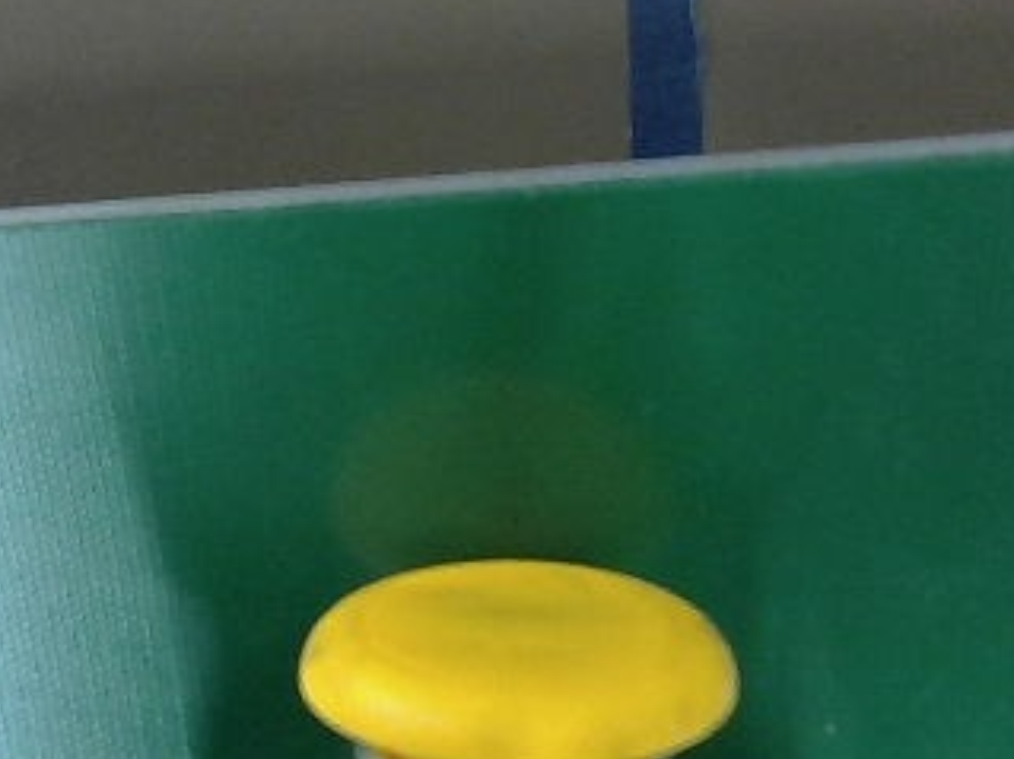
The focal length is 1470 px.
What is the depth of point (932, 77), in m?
0.202
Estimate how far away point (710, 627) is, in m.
0.147
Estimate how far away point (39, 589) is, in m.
0.153
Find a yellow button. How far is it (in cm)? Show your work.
Position in the image: (513, 684)
Edges: (303, 682), (735, 682)
Apparent size = 735 - 303 = 432 px
True size ≈ 4.2 cm
Depth = focal length * true size / apparent size = 1470 * 4.2 / 432 = 14.3 cm
